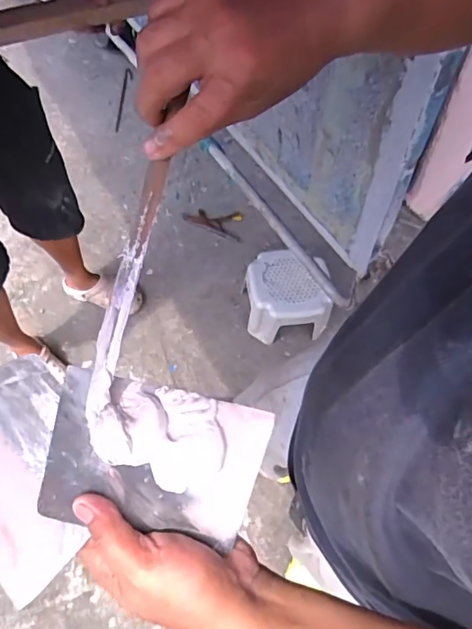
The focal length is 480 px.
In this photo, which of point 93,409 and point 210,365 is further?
point 210,365

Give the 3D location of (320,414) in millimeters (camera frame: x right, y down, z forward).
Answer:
(77, 90, 433)

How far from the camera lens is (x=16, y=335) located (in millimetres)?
1431

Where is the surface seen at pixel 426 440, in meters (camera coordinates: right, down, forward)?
(0.129, 0.085, 0.323)

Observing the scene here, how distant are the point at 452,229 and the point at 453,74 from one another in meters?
0.444

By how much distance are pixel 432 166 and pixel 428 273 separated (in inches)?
21.53

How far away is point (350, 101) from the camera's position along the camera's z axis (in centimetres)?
79.4

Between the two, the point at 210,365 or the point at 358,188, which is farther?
the point at 210,365

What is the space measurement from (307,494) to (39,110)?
0.990 m

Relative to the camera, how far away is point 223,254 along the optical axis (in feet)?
6.062

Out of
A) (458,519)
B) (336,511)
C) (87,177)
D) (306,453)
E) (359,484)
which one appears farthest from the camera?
(87,177)

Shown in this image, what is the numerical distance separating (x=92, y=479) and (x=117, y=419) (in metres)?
0.044

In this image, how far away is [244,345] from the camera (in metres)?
1.649

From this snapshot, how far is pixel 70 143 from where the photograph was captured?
2169 millimetres

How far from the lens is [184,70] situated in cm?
28.0

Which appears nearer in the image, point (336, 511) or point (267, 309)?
point (336, 511)

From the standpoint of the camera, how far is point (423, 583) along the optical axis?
36.5 cm

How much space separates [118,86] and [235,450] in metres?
2.523

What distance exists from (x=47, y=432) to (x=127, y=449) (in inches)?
2.28

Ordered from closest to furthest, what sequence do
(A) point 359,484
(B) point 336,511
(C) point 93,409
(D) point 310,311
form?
(C) point 93,409
(A) point 359,484
(B) point 336,511
(D) point 310,311

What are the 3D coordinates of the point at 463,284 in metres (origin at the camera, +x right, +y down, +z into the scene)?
(0.137, -0.018, 0.288)

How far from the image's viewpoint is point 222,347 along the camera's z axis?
64.41 inches

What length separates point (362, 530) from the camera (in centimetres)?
36.7
